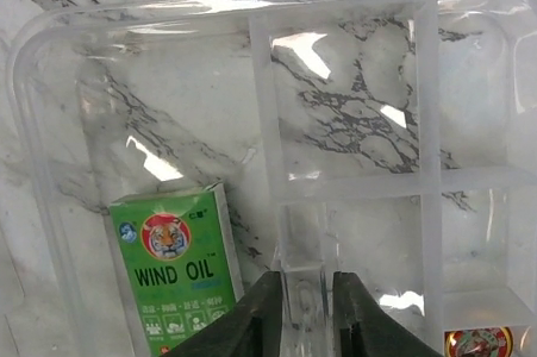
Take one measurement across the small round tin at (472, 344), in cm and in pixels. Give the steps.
True size ≈ 2.4 cm
Edges: (446, 345), (512, 343)
Size in pixels = sqrt((512 - 446)^2 + (345 - 343)^2) = 66 px
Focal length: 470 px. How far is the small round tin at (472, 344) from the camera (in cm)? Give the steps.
Distance = focal length * true size / size in pixels = 470 * 2.4 / 66 = 17.1 cm
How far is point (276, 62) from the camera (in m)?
0.152
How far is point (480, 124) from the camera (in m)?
0.157
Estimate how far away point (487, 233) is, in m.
0.167
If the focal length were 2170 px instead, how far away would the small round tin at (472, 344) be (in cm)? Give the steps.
Distance = focal length * true size / size in pixels = 2170 * 2.4 / 66 = 78.9 cm
